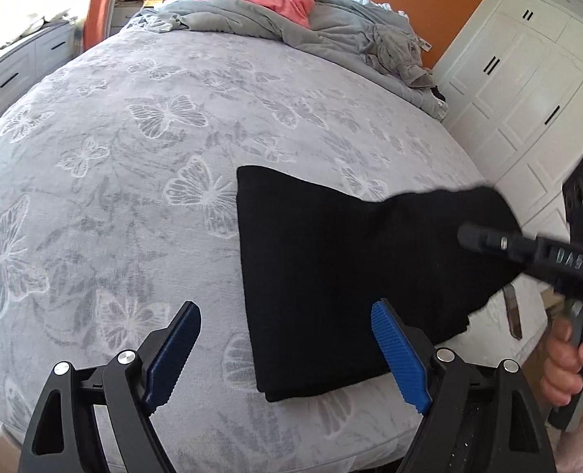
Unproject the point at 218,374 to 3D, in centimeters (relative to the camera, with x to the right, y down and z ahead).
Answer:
(-5.9, 11.2, 17.9)

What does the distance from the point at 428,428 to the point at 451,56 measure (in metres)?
2.903

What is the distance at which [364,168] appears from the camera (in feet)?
1.507

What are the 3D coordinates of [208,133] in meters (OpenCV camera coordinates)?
(-0.120, -0.150, 0.336)

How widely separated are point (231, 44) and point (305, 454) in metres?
0.975

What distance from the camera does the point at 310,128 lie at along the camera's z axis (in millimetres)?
468

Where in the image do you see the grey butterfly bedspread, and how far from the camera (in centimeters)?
(120, 166), 24.3 centimeters

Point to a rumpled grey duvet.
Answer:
[347,31]

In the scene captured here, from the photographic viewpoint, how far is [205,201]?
0.883 ft

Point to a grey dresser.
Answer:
[10, 72]

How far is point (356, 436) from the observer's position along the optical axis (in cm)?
18.7

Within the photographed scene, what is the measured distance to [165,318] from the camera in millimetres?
186

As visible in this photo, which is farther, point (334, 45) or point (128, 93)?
point (334, 45)

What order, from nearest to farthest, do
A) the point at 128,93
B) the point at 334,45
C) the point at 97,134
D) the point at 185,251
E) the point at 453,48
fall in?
the point at 185,251 < the point at 97,134 < the point at 128,93 < the point at 334,45 < the point at 453,48

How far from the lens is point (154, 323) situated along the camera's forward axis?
180 mm

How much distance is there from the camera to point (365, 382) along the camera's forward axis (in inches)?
8.78

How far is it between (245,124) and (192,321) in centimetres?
35.9

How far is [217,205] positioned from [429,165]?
657 millimetres

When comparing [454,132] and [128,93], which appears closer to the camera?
[128,93]

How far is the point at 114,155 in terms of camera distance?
0.248 metres
